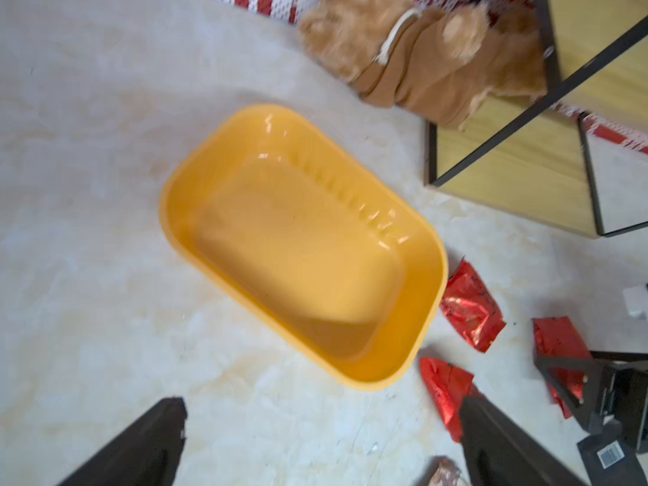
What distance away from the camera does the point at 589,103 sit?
241 mm

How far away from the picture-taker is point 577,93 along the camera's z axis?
23.5cm

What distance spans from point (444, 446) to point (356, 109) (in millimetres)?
376

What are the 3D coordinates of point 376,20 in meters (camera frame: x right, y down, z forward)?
(0.055, -0.218, 0.313)

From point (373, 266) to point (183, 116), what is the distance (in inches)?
10.14

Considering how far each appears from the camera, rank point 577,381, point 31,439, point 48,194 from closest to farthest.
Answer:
point 31,439 → point 48,194 → point 577,381

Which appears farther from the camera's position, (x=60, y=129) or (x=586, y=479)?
(x=586, y=479)

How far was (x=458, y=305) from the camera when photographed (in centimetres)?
32.8

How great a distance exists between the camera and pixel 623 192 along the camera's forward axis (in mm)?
505

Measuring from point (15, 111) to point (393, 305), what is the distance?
40.9cm

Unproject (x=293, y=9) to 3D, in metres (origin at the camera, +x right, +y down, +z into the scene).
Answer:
(-0.043, -0.304, 0.416)

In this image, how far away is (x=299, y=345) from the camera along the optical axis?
22.7 centimetres

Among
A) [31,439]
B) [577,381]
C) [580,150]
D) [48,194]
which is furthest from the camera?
[580,150]

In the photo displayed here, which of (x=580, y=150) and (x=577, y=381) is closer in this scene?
(x=577, y=381)

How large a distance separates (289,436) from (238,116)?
0.271 metres

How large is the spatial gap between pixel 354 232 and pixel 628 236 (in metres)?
0.472

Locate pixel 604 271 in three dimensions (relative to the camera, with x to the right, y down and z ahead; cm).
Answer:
(41.0, 4.0, 44.0)

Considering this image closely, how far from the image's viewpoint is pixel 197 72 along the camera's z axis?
1.116 feet

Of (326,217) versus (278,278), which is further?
(326,217)

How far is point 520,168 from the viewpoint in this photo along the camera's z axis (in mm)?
432

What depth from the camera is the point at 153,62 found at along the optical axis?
0.328 m

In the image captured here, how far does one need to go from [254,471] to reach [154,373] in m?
0.116

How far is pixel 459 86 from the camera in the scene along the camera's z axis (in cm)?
33.0
